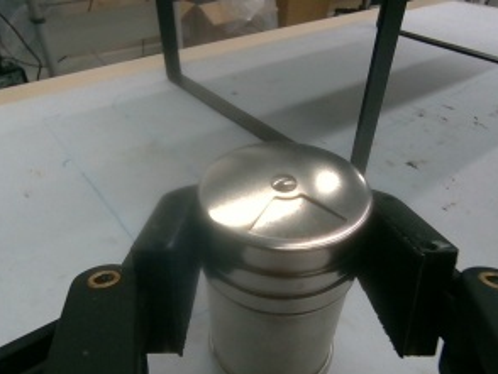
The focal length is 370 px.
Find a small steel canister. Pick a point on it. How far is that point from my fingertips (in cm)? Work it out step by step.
Where the fingertips would meet: pixel (272, 228), depth ≈ 11.4 cm
Small steel canister: pixel (287, 197), depth ≈ 7.1 cm
Forward = object depth - fingertip depth = 7.1 - 11.4 = -4.3 cm
Right of the fingertips ≈ -0.1 cm
Down from the fingertips ≈ -0.9 cm
Distance = √(forward² + right² + down²) = √((-4.3)² + (-0.1)² + (-0.9)²) = 4.4 cm
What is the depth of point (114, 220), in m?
0.192
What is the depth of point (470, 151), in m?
0.247
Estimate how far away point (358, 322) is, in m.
0.149
